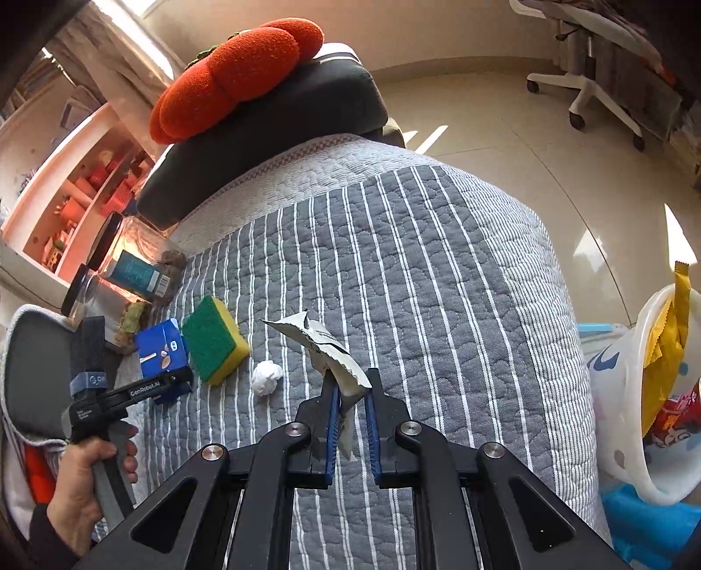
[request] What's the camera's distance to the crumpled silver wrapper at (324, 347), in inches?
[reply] Approx. 4.6 in.
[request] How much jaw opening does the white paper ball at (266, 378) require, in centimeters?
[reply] Approx. 2.5 cm.
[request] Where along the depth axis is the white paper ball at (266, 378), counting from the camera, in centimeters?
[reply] Approx. 22.3 cm.
